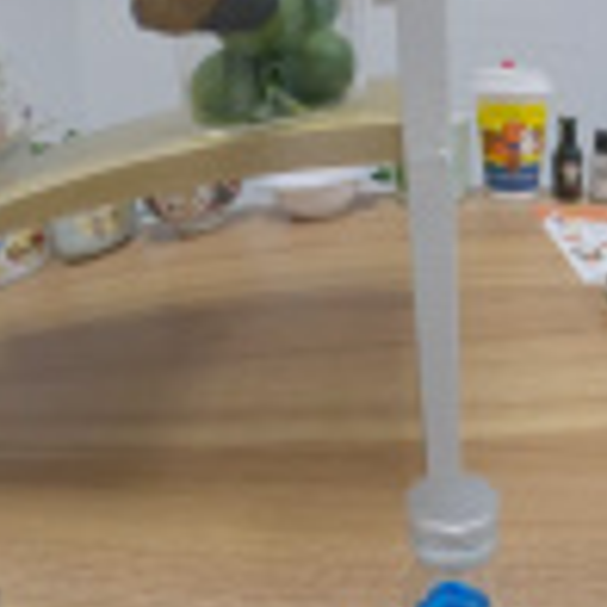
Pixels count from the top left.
So how far away from us is the spot at pixel (529, 523) in this picture in centimeters?

19.6 centimeters

Give me the range from the camera to the spot at pixel (312, 368). Use centimeters.

32.9 centimeters

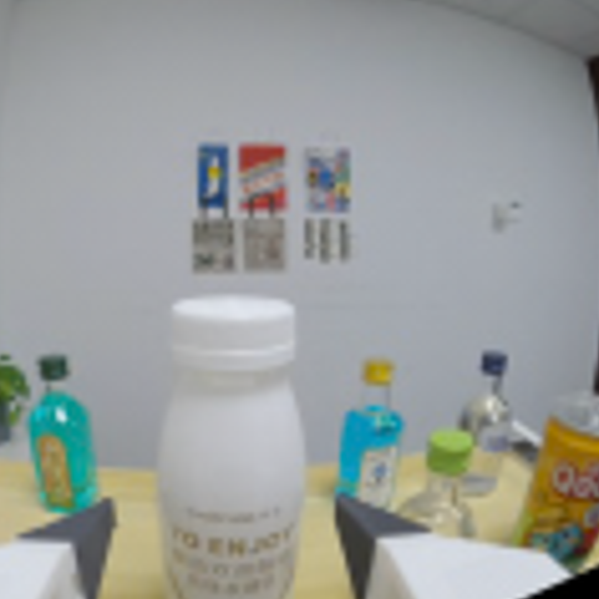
So how far away from us is the spot at pixel (154, 413) in this picture in centimeters?

195.7 centimeters

Give me the range from the camera to the spot at pixel (418, 291). Use centimeters.

213.8 centimeters

